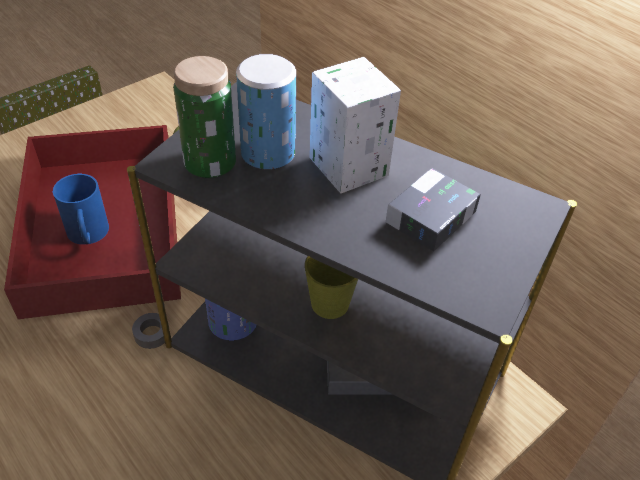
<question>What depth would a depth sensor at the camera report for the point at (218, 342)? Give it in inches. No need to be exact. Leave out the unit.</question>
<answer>43</answer>
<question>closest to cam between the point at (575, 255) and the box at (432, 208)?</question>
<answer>box at (432, 208)</answer>
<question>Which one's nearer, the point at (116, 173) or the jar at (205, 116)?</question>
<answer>jar at (205, 116)</answer>
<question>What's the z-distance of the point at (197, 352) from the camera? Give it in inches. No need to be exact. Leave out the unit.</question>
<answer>42</answer>
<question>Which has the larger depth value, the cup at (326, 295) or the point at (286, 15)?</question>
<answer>point at (286, 15)</answer>
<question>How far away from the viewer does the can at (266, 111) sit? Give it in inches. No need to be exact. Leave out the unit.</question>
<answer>30</answer>
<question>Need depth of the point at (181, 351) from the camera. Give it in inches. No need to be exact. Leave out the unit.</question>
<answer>42</answer>
